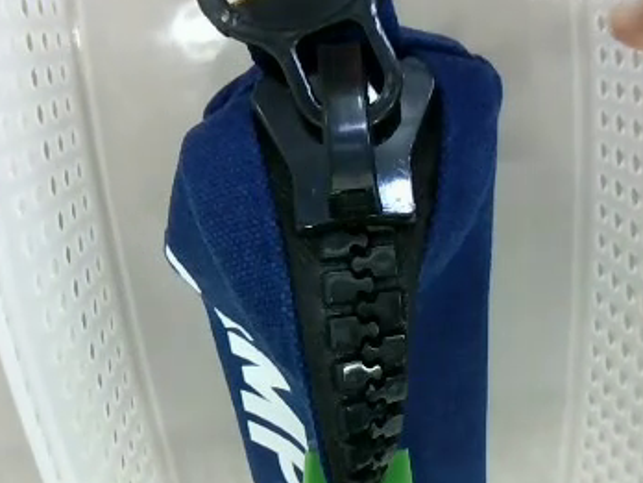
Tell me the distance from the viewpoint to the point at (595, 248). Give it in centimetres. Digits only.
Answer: 24.9
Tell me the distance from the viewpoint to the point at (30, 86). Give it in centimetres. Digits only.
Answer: 19.4
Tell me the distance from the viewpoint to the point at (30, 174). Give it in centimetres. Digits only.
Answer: 19.2
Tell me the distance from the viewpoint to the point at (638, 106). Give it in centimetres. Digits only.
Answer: 20.4
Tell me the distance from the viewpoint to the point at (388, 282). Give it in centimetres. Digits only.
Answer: 10.9
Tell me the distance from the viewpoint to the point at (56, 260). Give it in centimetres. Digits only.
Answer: 20.6
